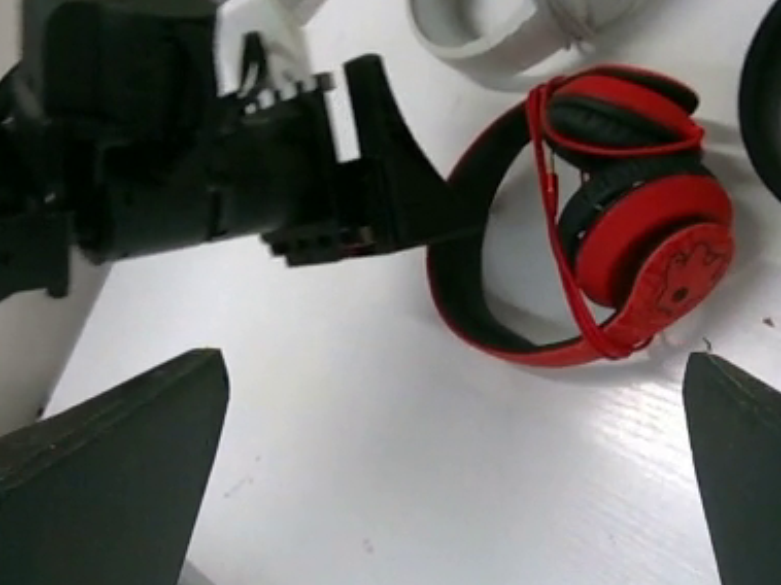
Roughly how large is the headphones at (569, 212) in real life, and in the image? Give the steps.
Physical span ≈ 14.9 cm
Edges: (531, 93), (616, 358)
Span in the image = √((616 - 531)² + (358 - 93)²) = 278 px
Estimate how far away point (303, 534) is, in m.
0.53
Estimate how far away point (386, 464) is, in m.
0.51
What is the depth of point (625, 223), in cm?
38.2
